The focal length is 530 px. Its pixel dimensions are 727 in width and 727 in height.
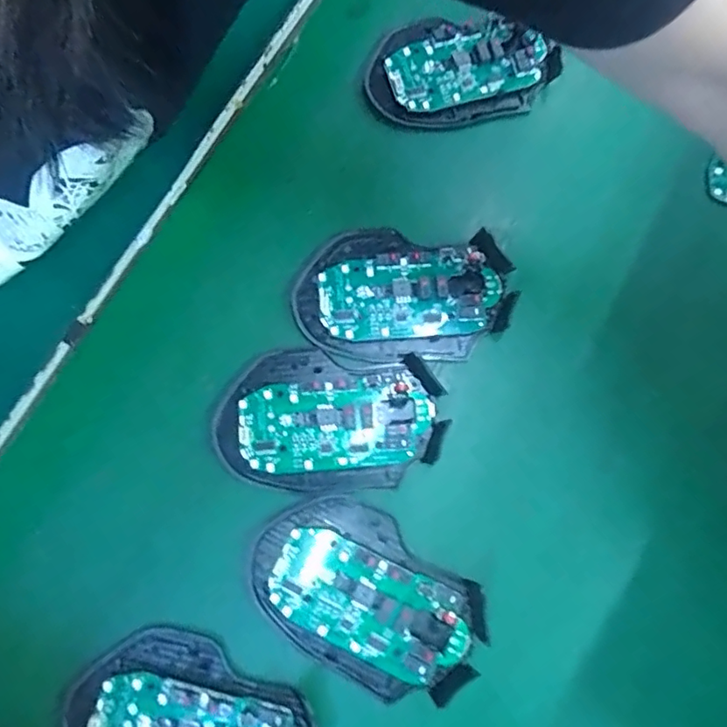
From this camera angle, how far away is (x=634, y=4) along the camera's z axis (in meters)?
0.146

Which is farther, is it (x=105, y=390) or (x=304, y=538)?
(x=105, y=390)

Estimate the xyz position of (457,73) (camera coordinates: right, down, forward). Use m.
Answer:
(0.057, -0.173, 0.315)

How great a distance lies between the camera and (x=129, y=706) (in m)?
0.245

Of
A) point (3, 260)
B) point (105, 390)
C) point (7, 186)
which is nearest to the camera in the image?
point (7, 186)

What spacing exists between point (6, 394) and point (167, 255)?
0.413ft

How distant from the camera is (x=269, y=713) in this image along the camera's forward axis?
24.3cm

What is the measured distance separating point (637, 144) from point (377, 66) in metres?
0.164

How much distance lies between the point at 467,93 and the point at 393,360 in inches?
6.67

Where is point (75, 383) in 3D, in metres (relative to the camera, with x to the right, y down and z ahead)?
(-0.160, 0.011, 0.295)

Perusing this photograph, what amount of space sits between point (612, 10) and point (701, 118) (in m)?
0.063

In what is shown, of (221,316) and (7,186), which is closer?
(7,186)

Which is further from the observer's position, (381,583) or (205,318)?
(205,318)

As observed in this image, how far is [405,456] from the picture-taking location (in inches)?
10.68

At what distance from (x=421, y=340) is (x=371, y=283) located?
0.135 ft

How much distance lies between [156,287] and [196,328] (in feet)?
0.109

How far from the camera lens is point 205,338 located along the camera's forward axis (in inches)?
12.40

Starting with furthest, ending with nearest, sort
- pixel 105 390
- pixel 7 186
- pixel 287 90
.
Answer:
pixel 287 90 > pixel 105 390 > pixel 7 186

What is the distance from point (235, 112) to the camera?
322mm

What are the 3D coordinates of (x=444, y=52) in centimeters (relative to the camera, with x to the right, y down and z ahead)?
(4.9, -18.7, 31.6)

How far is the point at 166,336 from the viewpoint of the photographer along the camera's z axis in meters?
0.312

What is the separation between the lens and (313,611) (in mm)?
255

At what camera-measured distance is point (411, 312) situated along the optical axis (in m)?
0.286
